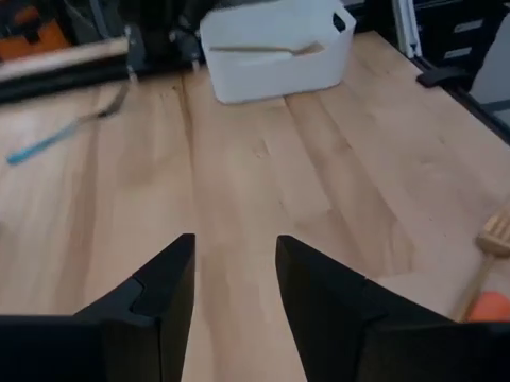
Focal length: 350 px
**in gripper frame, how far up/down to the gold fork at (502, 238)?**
down 7.6 cm

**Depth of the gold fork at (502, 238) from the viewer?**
around 28.4 cm

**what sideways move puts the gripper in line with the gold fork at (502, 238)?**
right 23.3 cm

